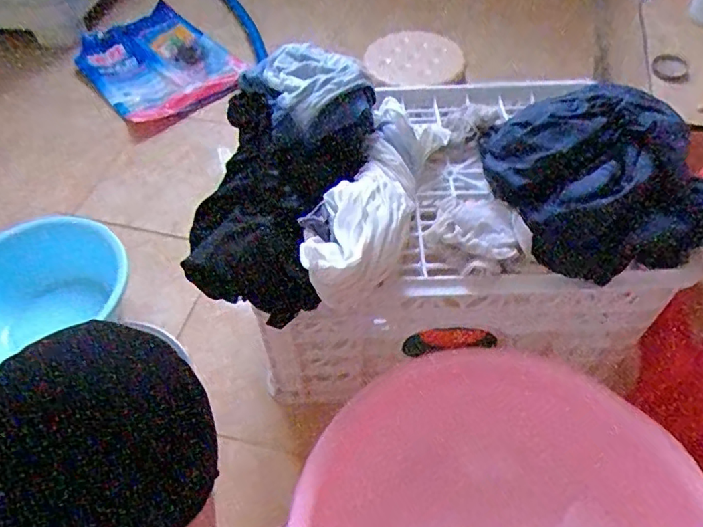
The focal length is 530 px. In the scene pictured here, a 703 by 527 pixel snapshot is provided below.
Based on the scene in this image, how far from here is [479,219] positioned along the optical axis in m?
0.527

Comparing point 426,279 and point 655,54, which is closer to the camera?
point 426,279

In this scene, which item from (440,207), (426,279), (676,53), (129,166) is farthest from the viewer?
(129,166)

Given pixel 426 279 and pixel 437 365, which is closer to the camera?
pixel 426 279

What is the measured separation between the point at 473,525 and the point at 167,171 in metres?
0.838

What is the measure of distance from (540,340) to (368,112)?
0.329m

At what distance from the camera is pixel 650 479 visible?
569mm

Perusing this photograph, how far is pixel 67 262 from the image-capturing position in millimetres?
856

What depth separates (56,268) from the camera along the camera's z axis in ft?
2.844

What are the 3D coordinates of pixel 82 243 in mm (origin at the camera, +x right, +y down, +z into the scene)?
(-420, -32, 821)

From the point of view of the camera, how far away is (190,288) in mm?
886

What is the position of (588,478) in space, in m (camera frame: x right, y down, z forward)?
(0.268, 0.242, 0.592)

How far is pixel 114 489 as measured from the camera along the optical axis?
311mm

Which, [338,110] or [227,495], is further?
[227,495]

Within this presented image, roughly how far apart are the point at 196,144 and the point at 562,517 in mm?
902

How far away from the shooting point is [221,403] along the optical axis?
72.5cm

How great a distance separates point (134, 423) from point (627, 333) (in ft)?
1.793

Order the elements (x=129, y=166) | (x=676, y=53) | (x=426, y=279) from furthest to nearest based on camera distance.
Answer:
(x=129, y=166), (x=676, y=53), (x=426, y=279)

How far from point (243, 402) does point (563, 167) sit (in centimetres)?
50.7

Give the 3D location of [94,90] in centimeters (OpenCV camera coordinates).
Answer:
(-55.4, -37.3, 113.2)

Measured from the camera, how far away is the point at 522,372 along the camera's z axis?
2.029 feet

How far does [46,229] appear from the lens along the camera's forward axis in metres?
0.799

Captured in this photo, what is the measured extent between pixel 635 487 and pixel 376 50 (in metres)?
0.799
